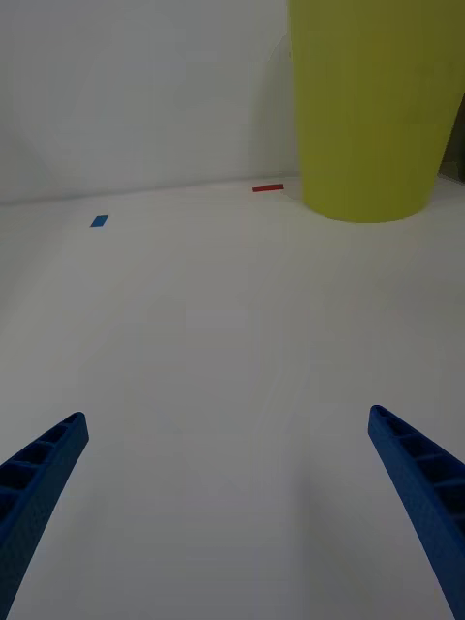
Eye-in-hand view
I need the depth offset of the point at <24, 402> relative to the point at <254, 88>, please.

-25.4cm

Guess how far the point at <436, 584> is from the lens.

15.3cm

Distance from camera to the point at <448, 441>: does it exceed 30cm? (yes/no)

no

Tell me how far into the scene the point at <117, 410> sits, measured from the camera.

24.8cm

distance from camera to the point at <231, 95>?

52.2cm

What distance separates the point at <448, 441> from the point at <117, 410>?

19.6cm

